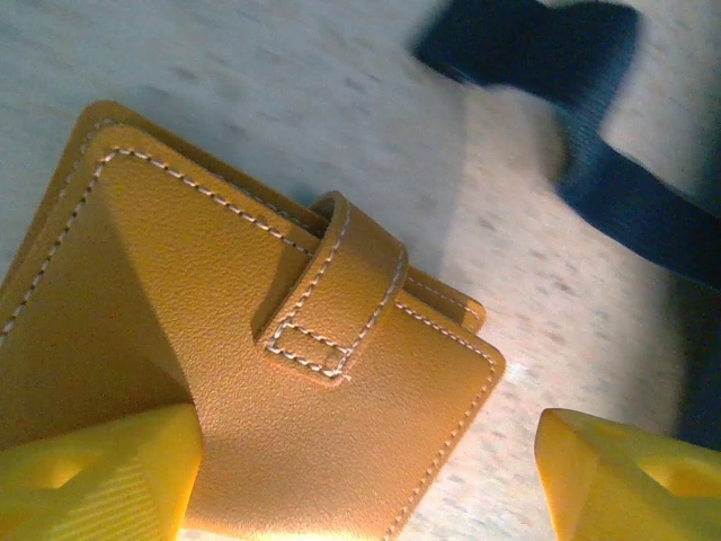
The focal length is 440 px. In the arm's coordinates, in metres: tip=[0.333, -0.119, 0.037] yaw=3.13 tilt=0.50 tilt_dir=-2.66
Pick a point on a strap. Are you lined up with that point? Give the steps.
Strap: at (631, 180)
Going straight down, the gripper lands at: (351, 412)
Gap right in the image ≈ 0.104 m
Gap up in the image ≈ 0.049 m
Image right, in the arm's axes = (cos(yaw), sin(yaw)) = (cos(3.13), sin(3.13)) = (-1.000, 0.012)
Image up, in the arm's axes = (-sin(yaw), cos(yaw)) = (-0.012, -1.000)
Move = gap right × image right + gap up × image up = 0.104 × (-1.000, 0.012) + 0.049 × (-0.012, -1.000) = (-0.105, -0.048) m
Goal = tip + move = (0.333, -0.119) + (-0.105, -0.048) = (0.228, -0.167) m
Distance to move = √((-0.105)² + (-0.048)²) = 0.115 m
Lined up (within 0.02 m)? 0.115 ≥ 0.02, so no
